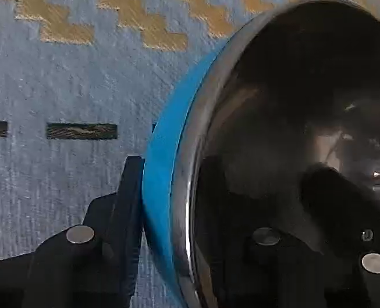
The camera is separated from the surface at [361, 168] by 142 mm.
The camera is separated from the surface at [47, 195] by 118 mm.
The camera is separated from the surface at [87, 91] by 124 mm.
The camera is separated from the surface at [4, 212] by 111 mm.
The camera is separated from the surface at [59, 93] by 119 mm.
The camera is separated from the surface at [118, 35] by 129 mm.
